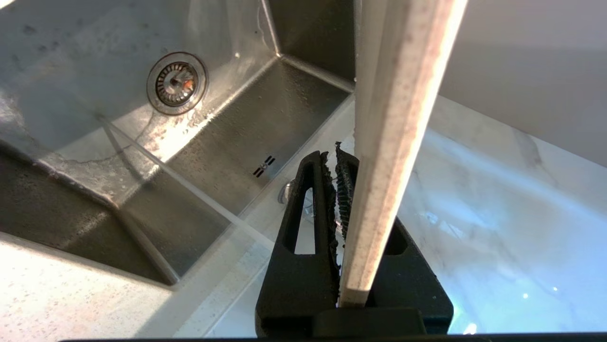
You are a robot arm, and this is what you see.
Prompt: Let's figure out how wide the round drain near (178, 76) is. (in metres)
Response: 0.110 metres

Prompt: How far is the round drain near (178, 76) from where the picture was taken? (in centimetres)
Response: 53.6 centimetres

